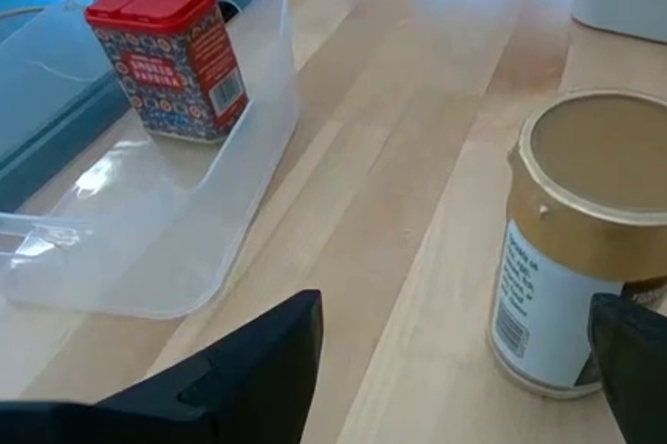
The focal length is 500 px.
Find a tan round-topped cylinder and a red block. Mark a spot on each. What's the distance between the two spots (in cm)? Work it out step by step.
Tan round-topped cylinder: at (604, 240), depth ≈ 13.0 cm
Red block: at (164, 39), depth ≈ 26.7 cm
Gap across the image ≈ 20.8 cm
Depth gap = 26.7 - 13.0 = 13.7 cm
Distance = √(gap across the image² + depth gap²) = √(20.8² + 13.7²) = 24.9 cm
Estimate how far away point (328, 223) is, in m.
0.275
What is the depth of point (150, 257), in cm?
21.4
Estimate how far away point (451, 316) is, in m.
0.233
